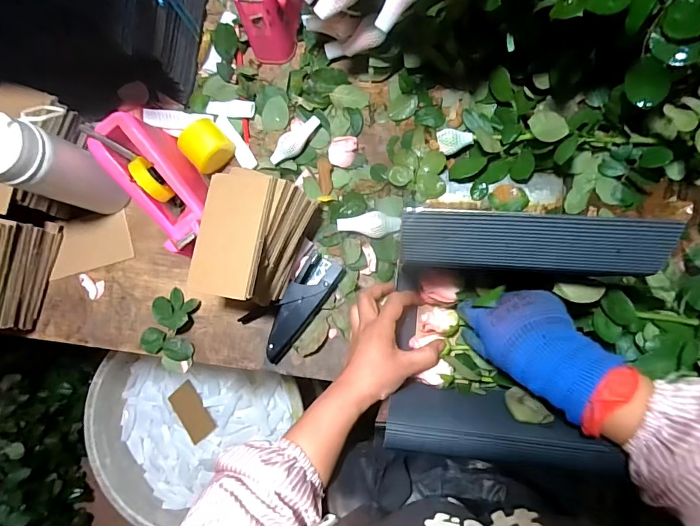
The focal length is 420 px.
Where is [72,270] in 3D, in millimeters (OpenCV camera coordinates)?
(-408, 11, 609)

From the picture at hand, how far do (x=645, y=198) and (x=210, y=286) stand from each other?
1.776 ft

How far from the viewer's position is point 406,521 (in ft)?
0.86

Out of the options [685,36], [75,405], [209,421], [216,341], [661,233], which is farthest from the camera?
[75,405]

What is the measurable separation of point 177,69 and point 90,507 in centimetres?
152.2

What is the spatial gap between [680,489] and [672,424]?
43mm

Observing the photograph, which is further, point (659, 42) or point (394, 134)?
point (394, 134)

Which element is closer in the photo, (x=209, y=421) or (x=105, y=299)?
(x=105, y=299)

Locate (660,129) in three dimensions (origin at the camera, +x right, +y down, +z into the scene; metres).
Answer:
(0.376, -0.162, 0.504)

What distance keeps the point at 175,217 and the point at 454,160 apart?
0.37 metres

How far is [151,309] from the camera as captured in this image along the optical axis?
58.5 cm

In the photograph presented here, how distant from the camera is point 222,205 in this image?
47.6cm

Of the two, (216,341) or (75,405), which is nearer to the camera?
(216,341)

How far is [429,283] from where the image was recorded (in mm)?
478

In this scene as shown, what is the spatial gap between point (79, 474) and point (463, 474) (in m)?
1.55

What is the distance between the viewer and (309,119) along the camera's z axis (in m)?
0.57

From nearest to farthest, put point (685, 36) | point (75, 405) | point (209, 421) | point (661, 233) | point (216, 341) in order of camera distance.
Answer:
point (661, 233) < point (685, 36) < point (216, 341) < point (209, 421) < point (75, 405)

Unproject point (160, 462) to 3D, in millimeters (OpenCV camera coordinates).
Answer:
(-494, 517, 1080)

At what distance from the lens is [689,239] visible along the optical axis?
19.78 inches

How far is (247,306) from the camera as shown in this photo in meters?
0.56

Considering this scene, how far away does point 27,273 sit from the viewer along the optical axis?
56.5 cm

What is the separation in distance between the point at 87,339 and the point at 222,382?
463 mm

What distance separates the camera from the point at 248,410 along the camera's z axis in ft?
3.31
